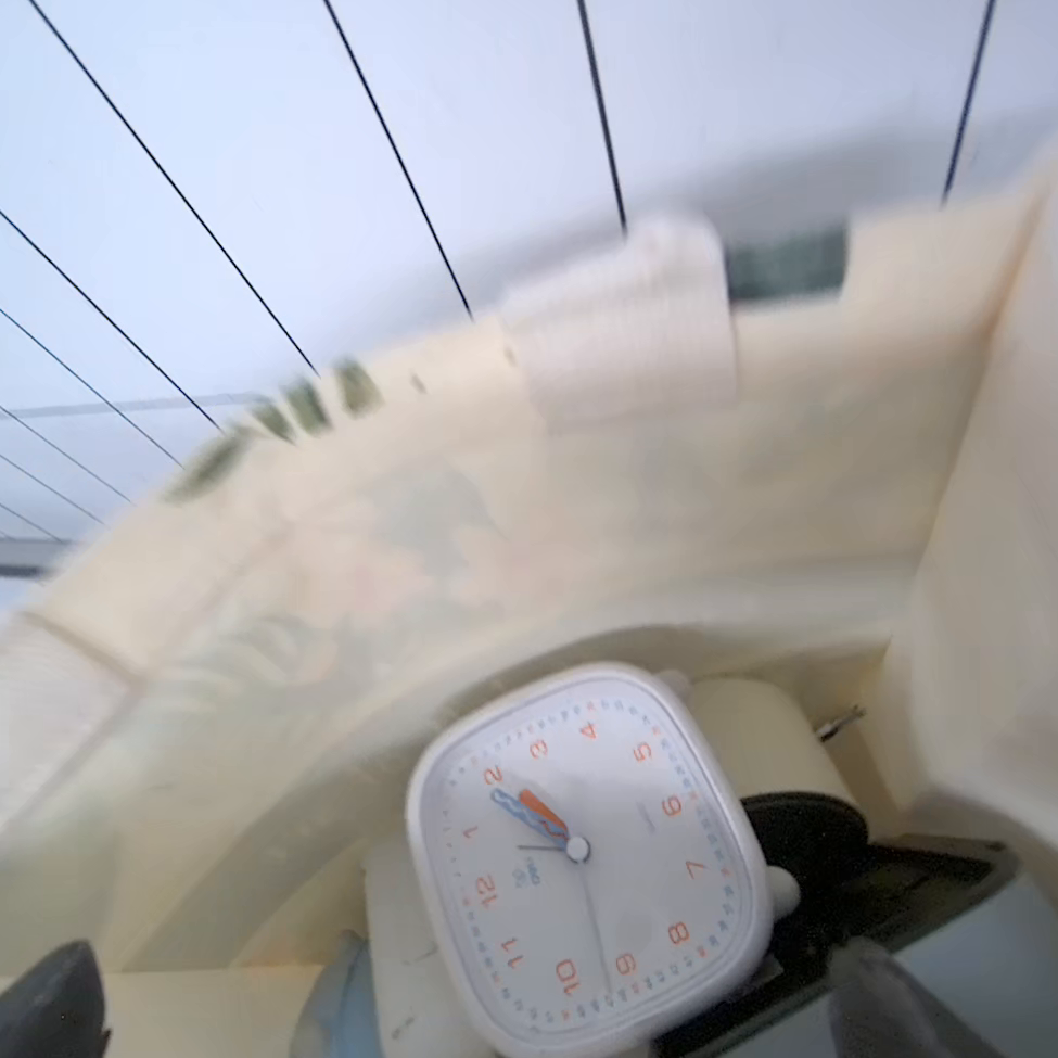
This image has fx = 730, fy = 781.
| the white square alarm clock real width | 3.3 inches |
